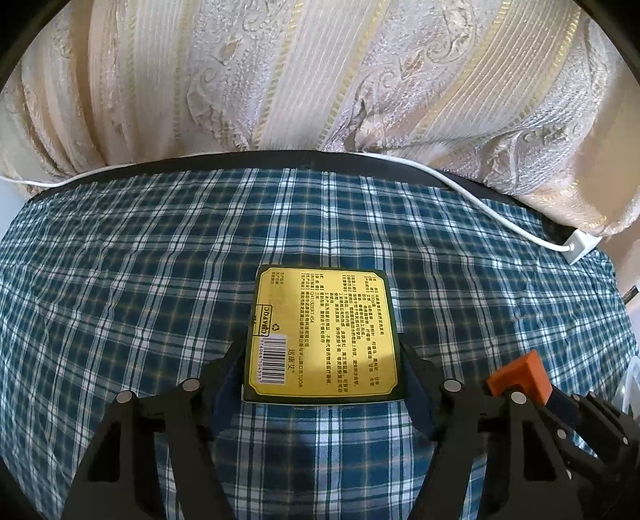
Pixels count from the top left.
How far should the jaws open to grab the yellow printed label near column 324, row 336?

6.3 centimetres

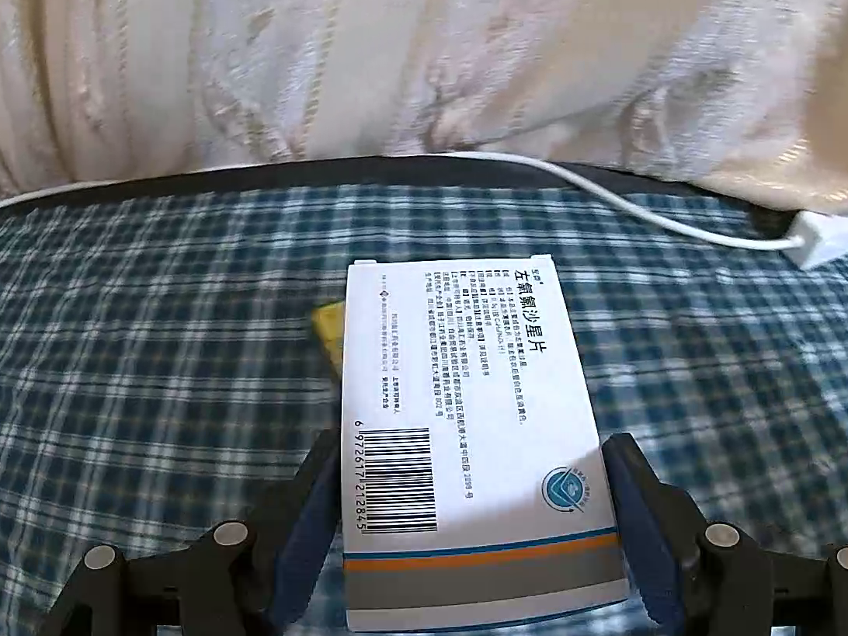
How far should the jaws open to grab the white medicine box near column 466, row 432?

6.3 centimetres

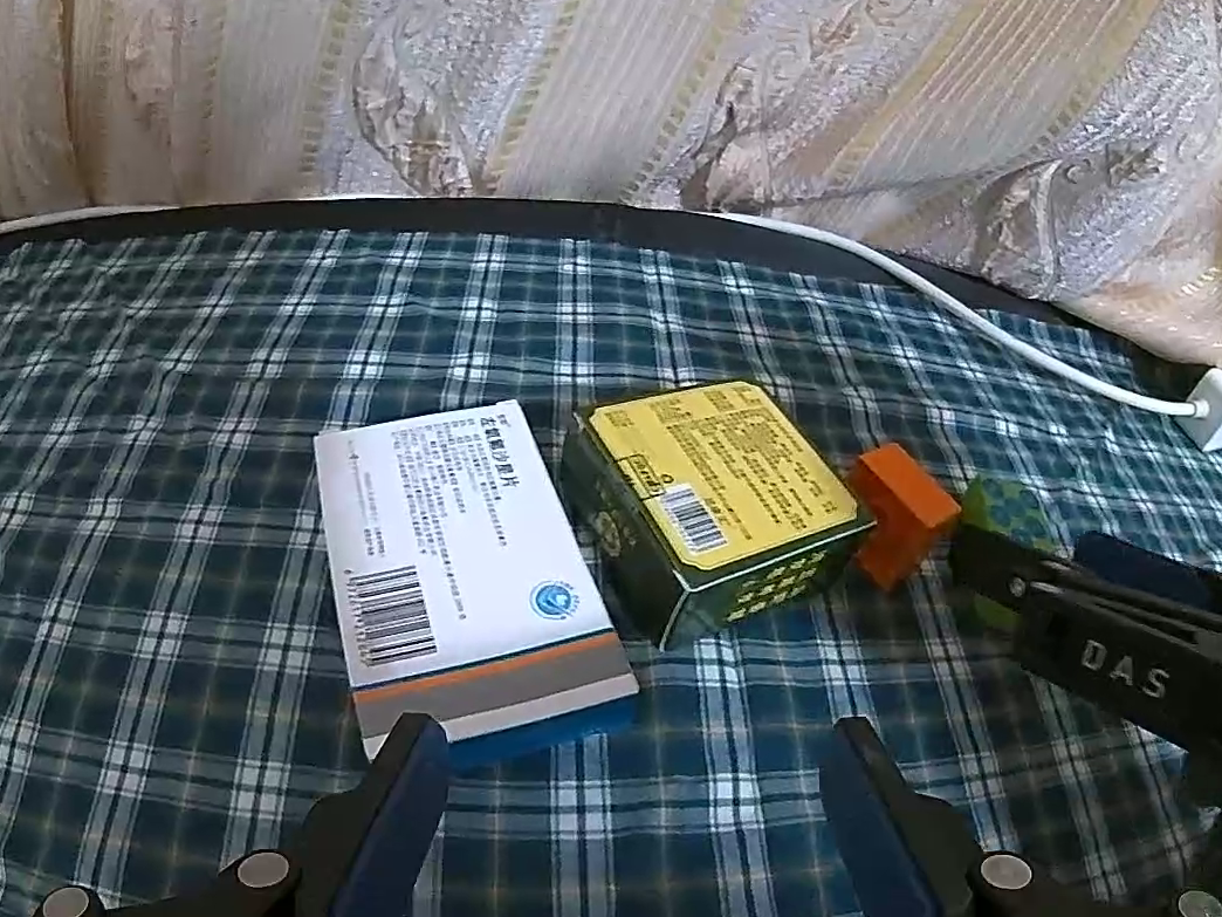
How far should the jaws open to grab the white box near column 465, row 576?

6.3 centimetres

